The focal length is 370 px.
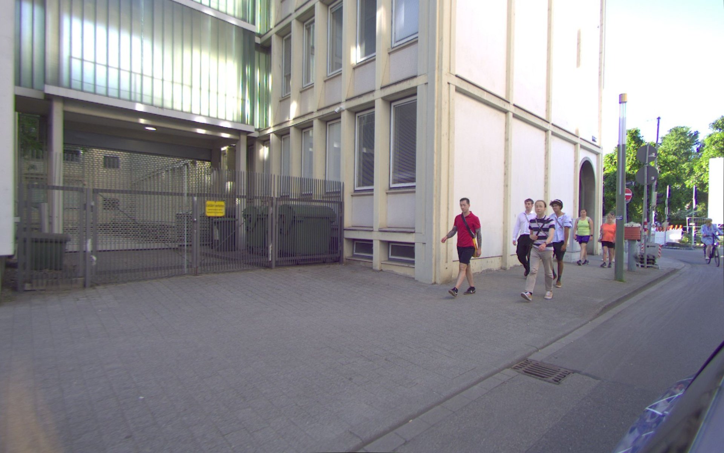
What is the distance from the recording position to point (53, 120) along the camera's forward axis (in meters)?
9.38

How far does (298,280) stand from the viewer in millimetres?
7353

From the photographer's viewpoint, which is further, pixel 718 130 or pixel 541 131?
pixel 718 130

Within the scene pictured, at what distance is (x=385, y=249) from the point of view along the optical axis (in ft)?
30.0

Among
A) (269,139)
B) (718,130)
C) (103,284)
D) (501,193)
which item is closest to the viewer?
(103,284)

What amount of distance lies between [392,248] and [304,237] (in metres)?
2.17

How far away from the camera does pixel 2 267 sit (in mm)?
5842

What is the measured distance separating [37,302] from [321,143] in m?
7.48

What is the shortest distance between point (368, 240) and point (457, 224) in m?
3.03

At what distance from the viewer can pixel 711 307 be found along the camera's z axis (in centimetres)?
668

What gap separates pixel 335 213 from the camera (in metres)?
10.5

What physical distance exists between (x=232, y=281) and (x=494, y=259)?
6.44 metres

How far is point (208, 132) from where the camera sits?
1210 centimetres

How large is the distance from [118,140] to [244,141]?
418 centimetres

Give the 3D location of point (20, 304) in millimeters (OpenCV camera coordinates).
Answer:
(-4566, 1069, 5076)

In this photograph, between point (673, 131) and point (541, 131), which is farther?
point (673, 131)

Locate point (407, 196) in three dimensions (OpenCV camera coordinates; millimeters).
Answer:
(1170, -561, 8680)

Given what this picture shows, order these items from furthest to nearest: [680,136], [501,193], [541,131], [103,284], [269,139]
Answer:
[680,136] → [269,139] → [541,131] → [501,193] → [103,284]

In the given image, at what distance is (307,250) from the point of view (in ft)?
30.3

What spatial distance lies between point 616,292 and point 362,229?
219 inches

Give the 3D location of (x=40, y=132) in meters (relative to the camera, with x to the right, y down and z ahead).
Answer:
(-9.57, -2.61, 11.32)

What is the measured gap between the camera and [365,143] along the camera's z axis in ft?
39.9
